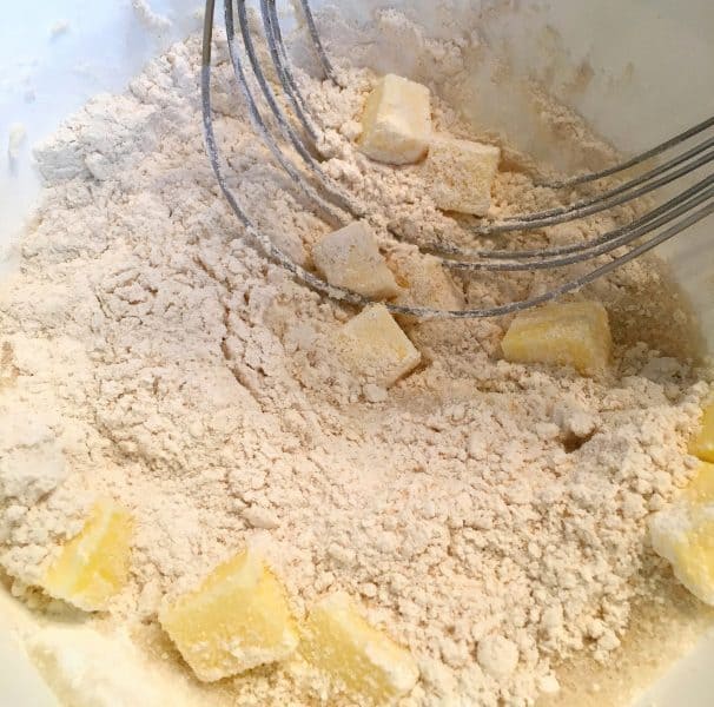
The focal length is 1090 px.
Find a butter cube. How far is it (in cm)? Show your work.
Location: (232, 620)
Endpoints: (176, 645), (284, 595)
Span in the image = √((284 - 176)² + (645 - 595)²) = 119 px
Real span ≈ 1.8 cm
Distance from the camera = focal length · real span / span in the image = 1090 · 1.8 / 119 = 16.5 cm
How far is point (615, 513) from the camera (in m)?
0.167
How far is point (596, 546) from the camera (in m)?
0.166
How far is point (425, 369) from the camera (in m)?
0.205
